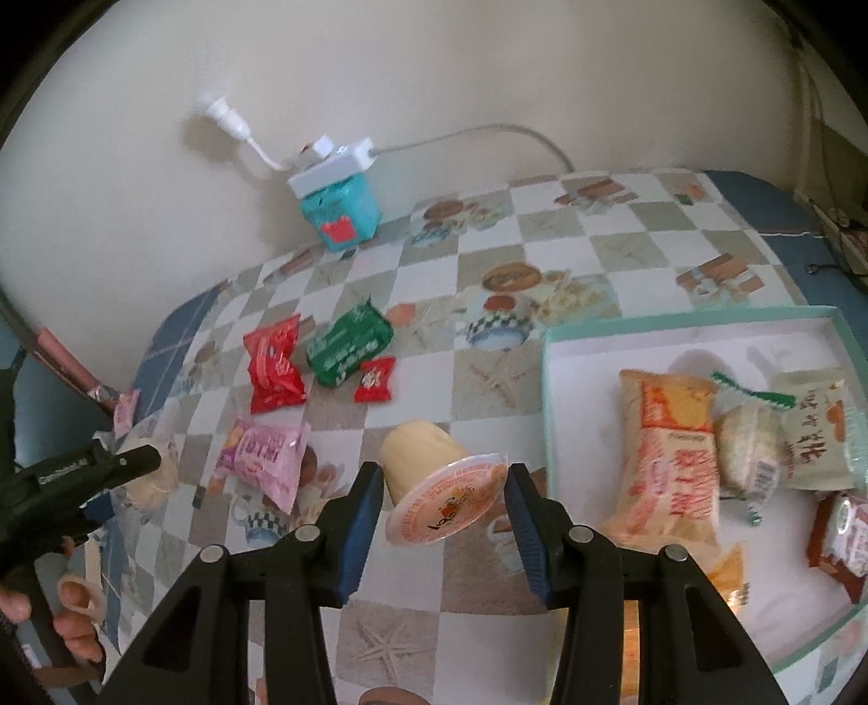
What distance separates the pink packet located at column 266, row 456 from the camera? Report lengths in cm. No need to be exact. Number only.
22
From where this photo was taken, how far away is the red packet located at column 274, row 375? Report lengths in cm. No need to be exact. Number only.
27
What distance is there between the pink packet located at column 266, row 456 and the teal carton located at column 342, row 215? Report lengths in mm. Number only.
302
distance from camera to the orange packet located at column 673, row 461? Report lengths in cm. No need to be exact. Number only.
13
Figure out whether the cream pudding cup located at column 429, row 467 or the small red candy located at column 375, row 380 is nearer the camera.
cream pudding cup
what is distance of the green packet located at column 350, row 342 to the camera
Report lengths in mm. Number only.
264
